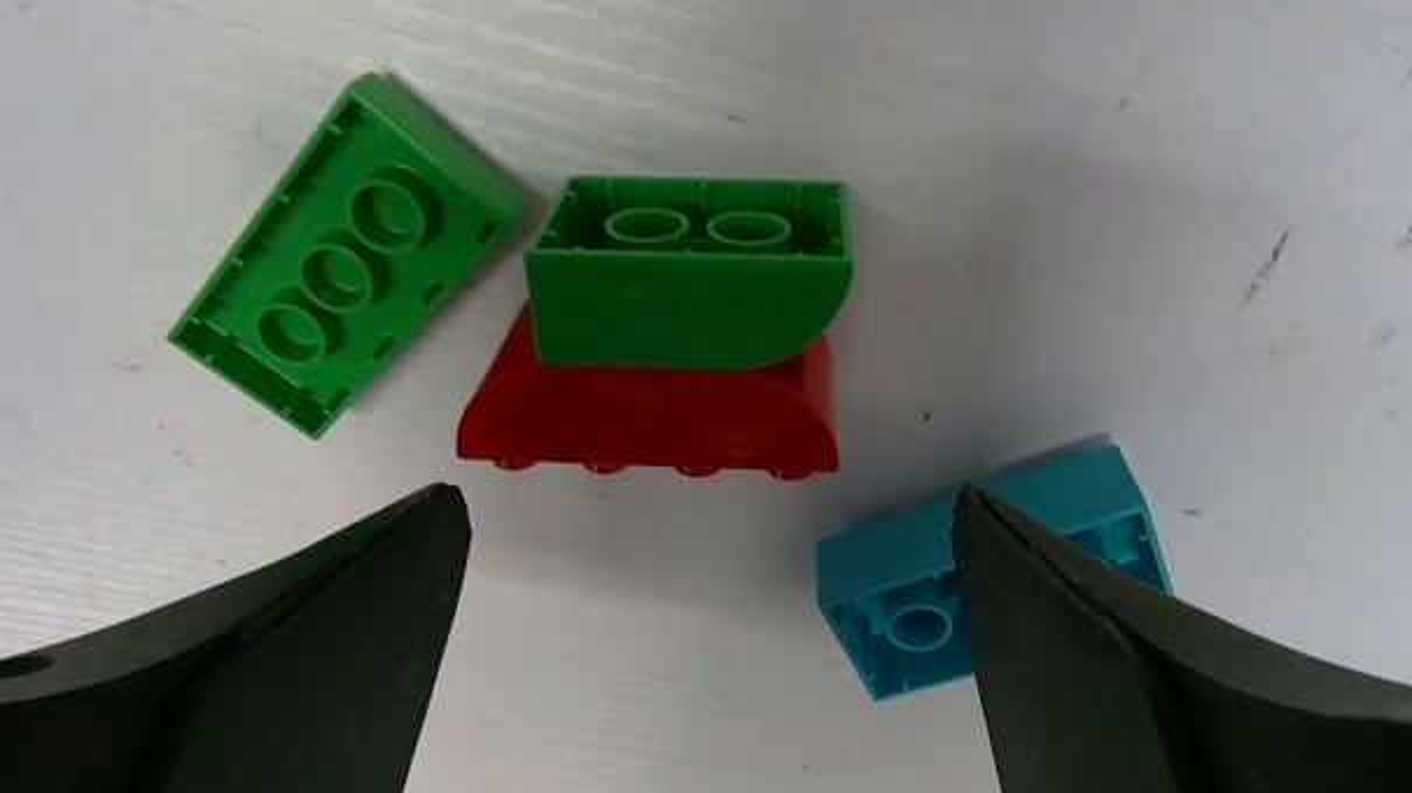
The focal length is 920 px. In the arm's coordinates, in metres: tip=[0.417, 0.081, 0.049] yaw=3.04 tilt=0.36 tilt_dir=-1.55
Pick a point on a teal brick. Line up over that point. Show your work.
Teal brick: pixel (895, 558)
Where the gripper would land: (711, 489)
Gap right in the image ≈ 0.035 m
Gap up in the image ≈ -0.027 m
Image right, in the arm's axes = (cos(yaw), sin(yaw)) = (cos(3.04), sin(3.04)) = (-0.995, 0.101)
Image up, in the arm's axes = (-sin(yaw), cos(yaw)) = (-0.101, -0.995)
Move = gap right × image right + gap up × image up = 0.035 × (-0.995, 0.101) + (-0.027) × (-0.101, -0.995) = (-0.032, 0.030) m
Target = tip + move = (0.417, 0.081) + (-0.032, 0.030) = (0.385, 0.111) m
Distance to move = √((-0.032)² + 0.030²) = 0.044 m
Lined up before the move (within 0.02 m)? 0.044 ≥ 0.02, so no
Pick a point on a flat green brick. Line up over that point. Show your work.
Flat green brick: pixel (346, 257)
Where the gripper would land: (711, 489)
Gap right in the image ≈ -0.065 m
Gap up in the image ≈ 0.033 m
Image right, in the arm's axes = (cos(yaw), sin(yaw)) = (cos(3.04), sin(3.04)) = (-0.995, 0.101)
Image up, in the arm's axes = (-sin(yaw), cos(yaw)) = (-0.101, -0.995)
Move = gap right × image right + gap up × image up = -0.065 × (-0.995, 0.101) + 0.033 × (-0.101, -0.995) = (0.061, -0.039) m
Target = tip + move = (0.417, 0.081) + (0.061, -0.039) = (0.478, 0.042) m
Distance to move = √(0.061² + (-0.039)²) = 0.072 m
Lined up before the move (within 0.02 m)? 0.072 ≥ 0.02, so no
